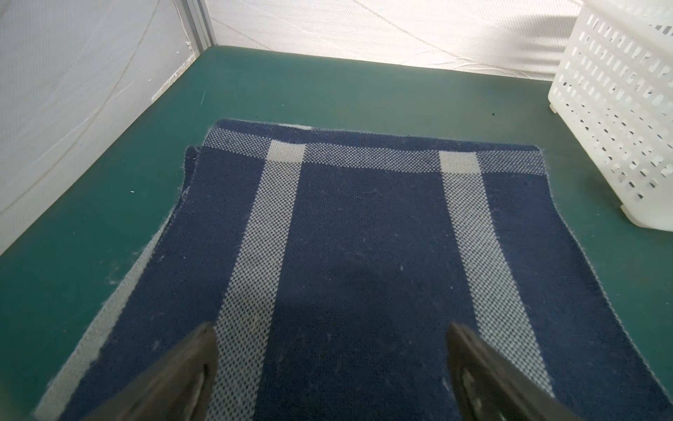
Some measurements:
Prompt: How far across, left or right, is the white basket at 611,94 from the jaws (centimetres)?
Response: From here, 25.3 cm to the right.

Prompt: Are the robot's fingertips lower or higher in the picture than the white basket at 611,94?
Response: In the picture, the robot's fingertips appear lower than the white basket at 611,94.

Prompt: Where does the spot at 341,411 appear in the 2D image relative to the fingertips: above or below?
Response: In the 2D image, the spot at 341,411 is below the fingertips.

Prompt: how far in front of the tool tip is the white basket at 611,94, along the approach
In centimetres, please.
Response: The white basket at 611,94: 17.2 cm.

